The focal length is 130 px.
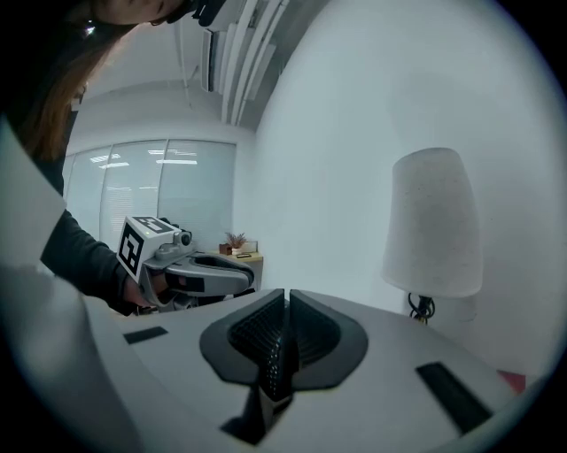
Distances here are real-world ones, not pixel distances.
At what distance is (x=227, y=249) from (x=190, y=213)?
78.2 cm

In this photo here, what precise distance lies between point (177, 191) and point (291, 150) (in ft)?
5.61

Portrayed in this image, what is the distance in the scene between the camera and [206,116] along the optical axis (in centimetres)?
164.1

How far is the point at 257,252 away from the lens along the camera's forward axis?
1.57 m

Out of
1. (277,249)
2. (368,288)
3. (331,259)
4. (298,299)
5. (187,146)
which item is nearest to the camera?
(298,299)

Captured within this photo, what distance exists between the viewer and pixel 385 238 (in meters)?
0.30

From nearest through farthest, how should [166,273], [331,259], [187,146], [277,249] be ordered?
[166,273] → [331,259] → [277,249] → [187,146]

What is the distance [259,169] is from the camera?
5.129 feet

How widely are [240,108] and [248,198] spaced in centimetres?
135.5

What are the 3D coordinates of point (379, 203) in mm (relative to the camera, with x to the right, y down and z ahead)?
(252, -54, 315)

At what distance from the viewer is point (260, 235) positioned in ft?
4.86

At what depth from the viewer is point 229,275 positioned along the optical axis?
0.14 meters

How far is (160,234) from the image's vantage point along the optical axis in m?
0.14

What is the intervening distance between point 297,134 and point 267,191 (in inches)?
23.65

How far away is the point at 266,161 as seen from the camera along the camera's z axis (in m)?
1.31

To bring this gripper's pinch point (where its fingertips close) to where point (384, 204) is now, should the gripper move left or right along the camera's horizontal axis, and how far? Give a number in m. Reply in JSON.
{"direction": "right", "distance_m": 0.266}

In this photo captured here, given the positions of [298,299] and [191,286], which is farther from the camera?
[191,286]

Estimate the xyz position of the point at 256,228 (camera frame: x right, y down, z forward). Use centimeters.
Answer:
(-35.7, 5.7, 161.8)

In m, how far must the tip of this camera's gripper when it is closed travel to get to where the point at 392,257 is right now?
0.16

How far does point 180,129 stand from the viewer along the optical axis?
1.49 m

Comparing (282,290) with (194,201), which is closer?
(282,290)

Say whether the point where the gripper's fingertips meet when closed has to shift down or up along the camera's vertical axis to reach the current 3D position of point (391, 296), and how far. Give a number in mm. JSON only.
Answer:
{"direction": "down", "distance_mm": 136}

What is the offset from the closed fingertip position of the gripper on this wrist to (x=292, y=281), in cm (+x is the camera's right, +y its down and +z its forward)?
(5.1, 29.9, 66.9)

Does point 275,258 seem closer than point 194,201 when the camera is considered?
Yes

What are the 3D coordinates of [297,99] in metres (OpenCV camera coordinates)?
(0.078, -0.839, 0.706)

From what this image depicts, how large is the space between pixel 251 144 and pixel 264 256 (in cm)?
175.0

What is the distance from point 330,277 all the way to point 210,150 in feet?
7.29
